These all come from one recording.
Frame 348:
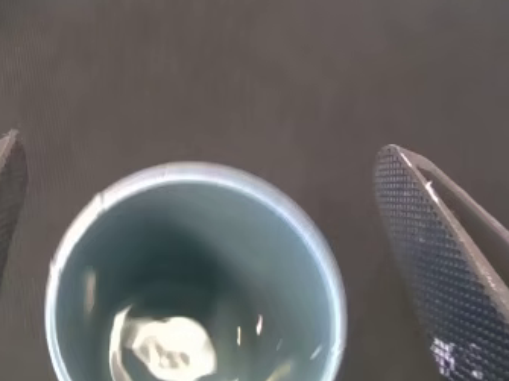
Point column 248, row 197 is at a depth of 13.4 cm.
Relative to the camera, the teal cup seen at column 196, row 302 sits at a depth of 21.2 cm.
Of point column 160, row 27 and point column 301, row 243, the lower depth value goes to point column 301, row 243.
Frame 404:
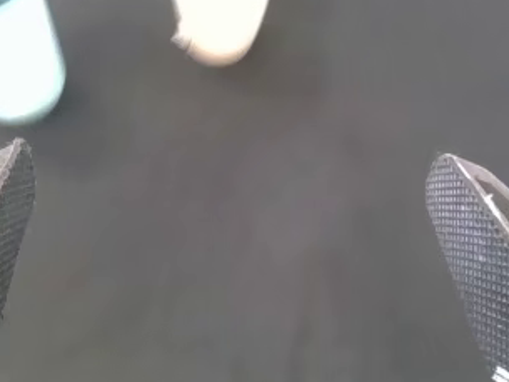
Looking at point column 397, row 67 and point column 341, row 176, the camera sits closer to point column 341, row 176.
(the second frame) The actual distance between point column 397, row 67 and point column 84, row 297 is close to 29.3 cm.
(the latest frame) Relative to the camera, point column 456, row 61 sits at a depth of 44.6 cm.
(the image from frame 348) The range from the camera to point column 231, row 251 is 16.7 cm.
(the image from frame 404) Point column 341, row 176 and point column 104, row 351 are 19.4 cm apart.
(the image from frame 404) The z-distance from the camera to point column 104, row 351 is 30.7 cm.
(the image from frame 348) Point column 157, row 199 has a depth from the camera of 13.9 cm.
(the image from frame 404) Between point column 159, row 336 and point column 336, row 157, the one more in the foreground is point column 159, row 336.
